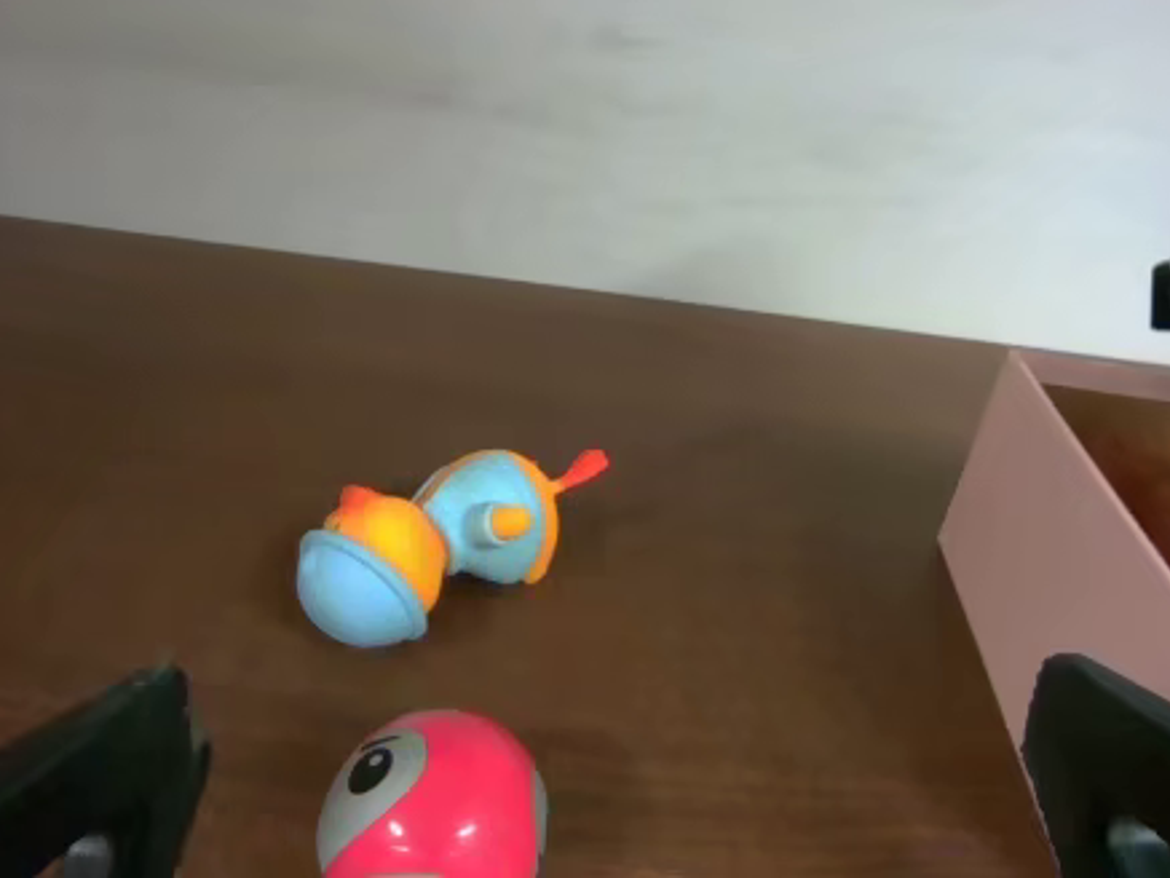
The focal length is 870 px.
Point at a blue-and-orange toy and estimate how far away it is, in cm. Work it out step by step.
Location: (475, 528)
Opposite edges: (299, 586), (557, 514)
Apparent size = √((557 − 299)² + (586 − 514)²) = 268 px
Physical size ≈ 9.8 cm
Depth = focal length × physical size ÷ apparent size = 870 × 9.8 ÷ 268 = 31.8 cm
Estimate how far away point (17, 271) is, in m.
0.56
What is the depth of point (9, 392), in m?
0.44
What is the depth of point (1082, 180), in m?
0.57
